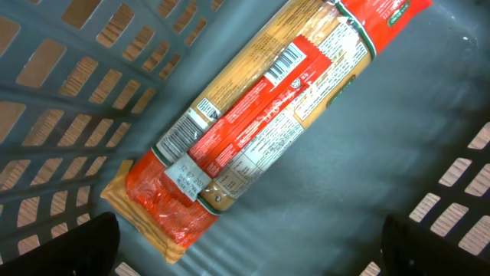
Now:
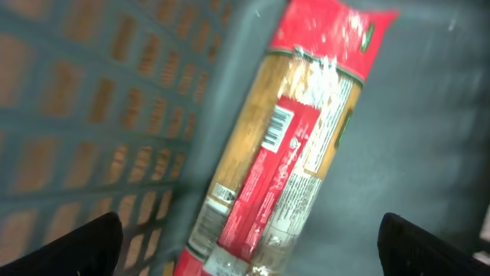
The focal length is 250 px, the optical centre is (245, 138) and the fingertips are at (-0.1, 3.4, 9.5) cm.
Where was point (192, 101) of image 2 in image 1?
[209, 5]
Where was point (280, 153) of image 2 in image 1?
[279, 89]
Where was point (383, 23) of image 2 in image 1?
[416, 6]
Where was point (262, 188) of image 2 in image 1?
[250, 115]
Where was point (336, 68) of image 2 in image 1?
[360, 30]
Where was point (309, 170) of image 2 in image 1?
[297, 115]
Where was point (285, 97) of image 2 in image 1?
[304, 38]
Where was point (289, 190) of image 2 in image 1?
[273, 127]
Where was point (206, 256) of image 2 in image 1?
[171, 162]
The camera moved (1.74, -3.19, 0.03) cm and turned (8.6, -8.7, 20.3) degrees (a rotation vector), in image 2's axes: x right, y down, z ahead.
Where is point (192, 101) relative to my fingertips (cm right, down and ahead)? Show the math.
Match in image 1: (209, 5)
Lens distortion: small
Without the rotation = (209, 5) rotated by (-8.6, 8.7, -20.3) degrees = (214, 64)
Parallax in y = 64 - 101 = -37 px
Pixels from centre = 64 - 138 = -74 px
Depth = (focal length · move down - pixels from centre · move ahead) / parallax = (250 · (-3.19) - (-74) · 0.03) / (-37) = (-797.5 - (-2.22)) / (-37) = -795.28 / (-37) = 21.5 cm
Right of the camera = (x - centre x) · depth / focal length = (192 - 245) · 21.5 / 250 = -4.6 cm
Down from the camera = (y - centre y) · depth / focal length = (101 - 138) · 21.5 / 250 = -3.2 cm
Offset = (right, down, depth) - fingertips = (-4.6, -3.2, 21.5) - (-0.1, 3.4, 9.5) = (-4.5, -6.6, 12.0) cm
Between the fingers? no
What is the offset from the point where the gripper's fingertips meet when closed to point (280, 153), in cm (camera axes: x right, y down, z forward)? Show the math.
Match in image 1: (279, 89)
Lens distortion: small
Without the rotation = (279, 89) rotated by (-8.6, 8.7, -20.3) degrees = (304, 110)
Parallax in y = 110 - 153 = -43 px
Pixels from centre = 110 - 138 = -28 px
Depth = (focal length · move down - pixels from centre · move ahead) / parallax = (250 · (-3.19) - (-28) · 0.03) / (-43) = (-797.5 - (-0.84)) / (-43) = -796.66 / (-43) = 18.5 cm
Right of the camera = (x - centre x) · depth / focal length = (280 - 245) · 18.5 / 250 = 2.6 cm
Down from the camera = (y - centre y) · depth / focal length = (153 - 138) · 18.5 / 250 = 1.1 cm
Offset = (right, down, depth) - fingertips = (2.6, 1.1, 18.5) - (-0.1, 3.4, 9.5) = (2.7, -2.3, 9.0) cm
Between the fingers? no
